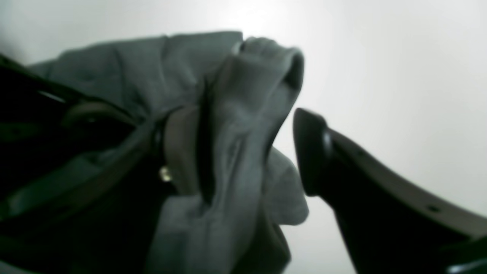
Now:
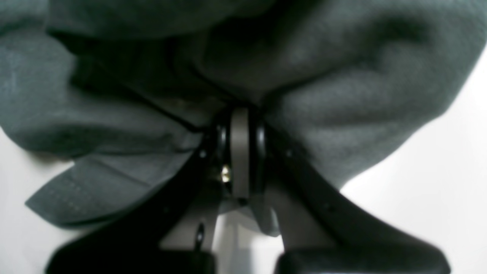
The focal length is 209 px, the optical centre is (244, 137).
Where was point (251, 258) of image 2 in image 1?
out of view
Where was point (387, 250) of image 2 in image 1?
on the gripper
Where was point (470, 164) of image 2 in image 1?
[325, 231]
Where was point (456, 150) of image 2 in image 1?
[317, 224]
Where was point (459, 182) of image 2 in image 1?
[319, 240]
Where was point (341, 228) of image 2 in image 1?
on the gripper
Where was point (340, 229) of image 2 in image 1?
on the gripper
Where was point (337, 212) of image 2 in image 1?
on the gripper
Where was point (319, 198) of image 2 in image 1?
on the gripper
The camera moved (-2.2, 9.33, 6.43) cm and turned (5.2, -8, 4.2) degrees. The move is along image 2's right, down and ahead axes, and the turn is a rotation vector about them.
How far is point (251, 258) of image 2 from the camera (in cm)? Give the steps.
Match in image 1: out of view, so can't triangulate
Estimated depth ~ 12.8 cm
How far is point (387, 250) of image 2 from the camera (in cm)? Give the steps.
Match in image 1: it moves with the camera, so can't triangulate
Estimated depth ~ 3.9 cm
